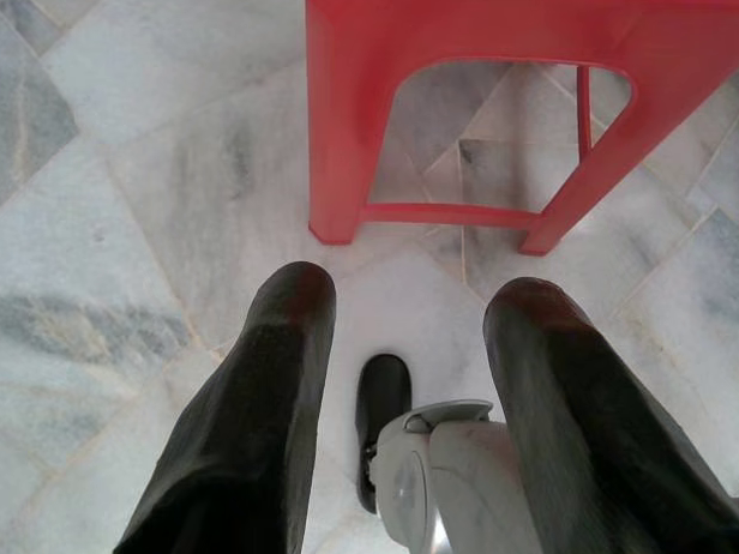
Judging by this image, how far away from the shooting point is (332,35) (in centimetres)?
26.9

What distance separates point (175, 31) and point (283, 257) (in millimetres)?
378

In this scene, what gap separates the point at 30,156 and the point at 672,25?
769mm

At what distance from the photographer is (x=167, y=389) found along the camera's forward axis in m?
0.64

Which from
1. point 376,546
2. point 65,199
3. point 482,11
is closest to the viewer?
point 482,11

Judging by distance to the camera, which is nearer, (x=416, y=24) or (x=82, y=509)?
(x=416, y=24)

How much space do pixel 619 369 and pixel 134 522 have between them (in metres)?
0.07

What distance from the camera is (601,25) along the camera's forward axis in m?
0.26

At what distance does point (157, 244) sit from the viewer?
669mm

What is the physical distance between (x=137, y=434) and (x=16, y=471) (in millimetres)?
157

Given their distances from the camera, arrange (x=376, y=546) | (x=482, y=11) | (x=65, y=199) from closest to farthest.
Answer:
(x=482, y=11) < (x=376, y=546) < (x=65, y=199)

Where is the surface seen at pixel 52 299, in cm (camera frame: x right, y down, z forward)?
(-42.5, 3.0, 65.7)

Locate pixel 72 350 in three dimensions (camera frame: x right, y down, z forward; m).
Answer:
(-0.392, 0.097, 0.647)

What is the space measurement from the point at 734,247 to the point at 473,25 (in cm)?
65.0

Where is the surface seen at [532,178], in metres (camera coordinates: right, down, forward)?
(0.230, -0.141, 0.697)

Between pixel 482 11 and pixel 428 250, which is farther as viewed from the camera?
pixel 428 250

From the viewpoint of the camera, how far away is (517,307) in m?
0.09

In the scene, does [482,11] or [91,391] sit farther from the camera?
[91,391]

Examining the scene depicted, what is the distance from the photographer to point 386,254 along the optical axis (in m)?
0.67

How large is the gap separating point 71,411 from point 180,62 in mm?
504

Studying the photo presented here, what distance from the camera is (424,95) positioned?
27.76 inches

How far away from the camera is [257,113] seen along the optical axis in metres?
0.70

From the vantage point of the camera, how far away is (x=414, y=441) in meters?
0.29
